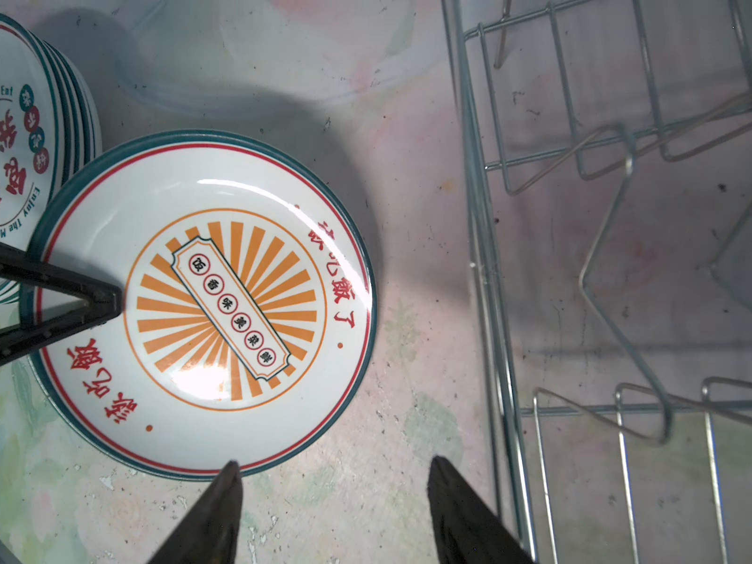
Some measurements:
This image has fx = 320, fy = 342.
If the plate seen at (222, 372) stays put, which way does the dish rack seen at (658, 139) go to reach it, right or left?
left
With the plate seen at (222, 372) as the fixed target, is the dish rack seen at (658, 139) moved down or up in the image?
down
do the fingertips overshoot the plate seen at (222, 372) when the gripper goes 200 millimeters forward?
yep
